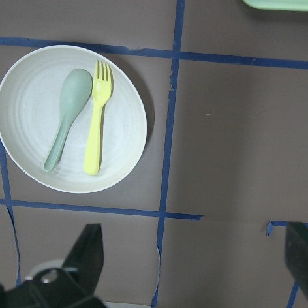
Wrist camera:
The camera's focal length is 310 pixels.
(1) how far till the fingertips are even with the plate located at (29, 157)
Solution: 26.2 centimetres
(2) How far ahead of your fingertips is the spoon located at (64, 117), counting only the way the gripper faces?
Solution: 25.9 centimetres
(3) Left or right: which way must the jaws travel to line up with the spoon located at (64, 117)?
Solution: left
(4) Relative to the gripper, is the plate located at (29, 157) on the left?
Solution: yep
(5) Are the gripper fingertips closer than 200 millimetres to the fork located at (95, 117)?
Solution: nope
